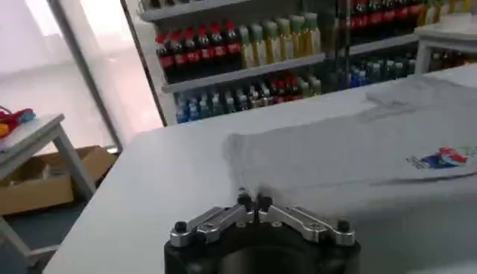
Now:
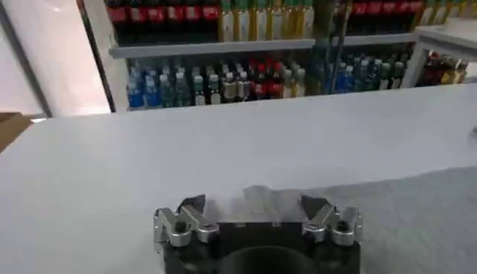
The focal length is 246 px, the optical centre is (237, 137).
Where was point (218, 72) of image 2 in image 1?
[246, 93]
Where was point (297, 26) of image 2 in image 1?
[307, 45]
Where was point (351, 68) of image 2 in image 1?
[364, 72]
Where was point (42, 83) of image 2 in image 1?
[113, 120]
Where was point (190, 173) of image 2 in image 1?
[219, 147]
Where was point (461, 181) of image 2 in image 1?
[374, 134]
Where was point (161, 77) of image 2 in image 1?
[200, 103]
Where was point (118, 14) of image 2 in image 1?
[166, 61]
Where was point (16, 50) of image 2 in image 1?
[96, 98]
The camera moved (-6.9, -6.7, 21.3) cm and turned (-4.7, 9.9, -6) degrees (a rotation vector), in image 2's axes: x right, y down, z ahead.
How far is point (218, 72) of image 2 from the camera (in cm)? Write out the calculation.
Match in image 1: (246, 93)
Lens distortion: small
With the camera's turn undone = (246, 93) rotated by (4.7, -9.9, 6) degrees = (209, 70)
Shift in x = 209 - 218 = -9 px, too small to triangulate
Estimated depth ≈ 121.4 cm
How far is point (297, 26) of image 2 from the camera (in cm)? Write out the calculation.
Match in image 1: (307, 45)
Lens distortion: small
With the camera's turn undone = (307, 45) rotated by (4.7, -9.9, 6) degrees = (274, 31)
Shift in x = 274 - 297 = -23 px
Pixels from centre = 274 - 237 = 37 px
Depth = (focal length · move right - pixels from centre · move ahead) / shift = (246 · (-6.9) - 37 · 21.3) / (-23) = (-1697.4 - 788.1) / (-23) = -2485.5 / (-23) = 108.1 cm
